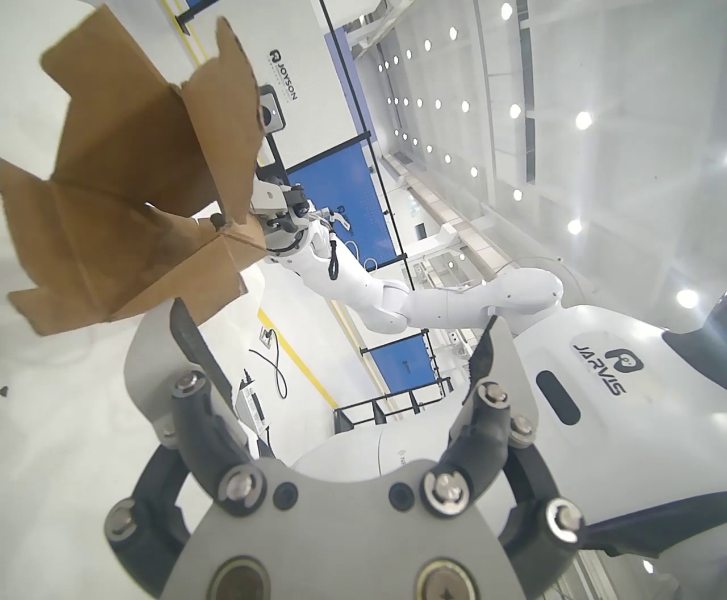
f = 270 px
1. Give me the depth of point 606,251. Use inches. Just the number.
143.0
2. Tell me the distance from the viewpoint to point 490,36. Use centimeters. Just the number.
379.3
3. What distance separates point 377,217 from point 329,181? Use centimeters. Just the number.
68.1
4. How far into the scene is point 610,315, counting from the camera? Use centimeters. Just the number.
34.8
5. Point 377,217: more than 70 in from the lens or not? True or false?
True
